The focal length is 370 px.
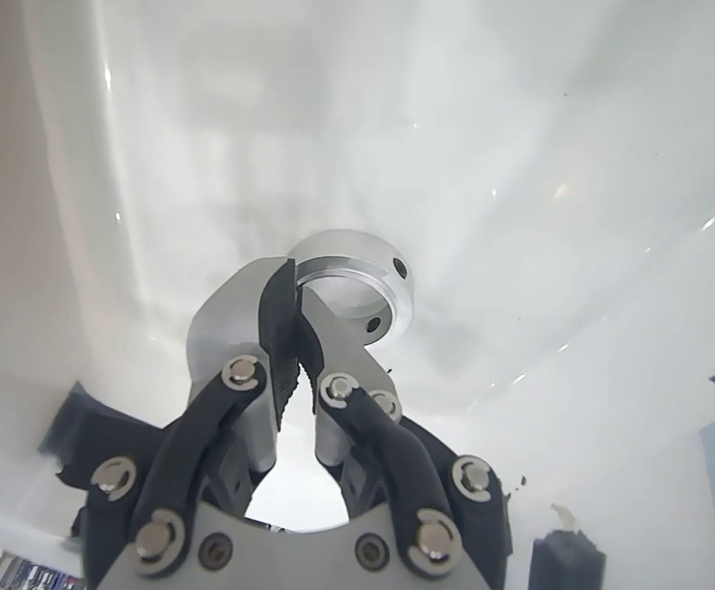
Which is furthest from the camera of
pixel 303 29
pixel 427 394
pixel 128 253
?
pixel 427 394

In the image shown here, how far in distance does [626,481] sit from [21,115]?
20.0cm

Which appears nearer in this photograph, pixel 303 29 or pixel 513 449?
pixel 303 29

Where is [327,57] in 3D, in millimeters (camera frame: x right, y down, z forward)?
(-7, -59, 89)

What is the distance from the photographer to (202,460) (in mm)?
69

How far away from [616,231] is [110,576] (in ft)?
0.48

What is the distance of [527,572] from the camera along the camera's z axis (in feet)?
0.44

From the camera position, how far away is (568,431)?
0.14m

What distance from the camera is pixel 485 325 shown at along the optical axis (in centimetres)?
15.1

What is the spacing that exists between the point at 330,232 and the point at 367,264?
0.65 inches

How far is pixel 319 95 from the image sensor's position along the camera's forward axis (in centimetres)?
9.5

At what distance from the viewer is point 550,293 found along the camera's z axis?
13.8cm

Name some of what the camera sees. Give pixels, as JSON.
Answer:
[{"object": "silver ring", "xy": [392, 291]}]

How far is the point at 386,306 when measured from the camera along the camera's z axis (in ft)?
0.45

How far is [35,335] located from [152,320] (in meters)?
0.05

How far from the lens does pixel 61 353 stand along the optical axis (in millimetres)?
139

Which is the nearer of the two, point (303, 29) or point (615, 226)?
point (303, 29)

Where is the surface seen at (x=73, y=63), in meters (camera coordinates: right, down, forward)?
(-0.079, -0.065, 0.088)
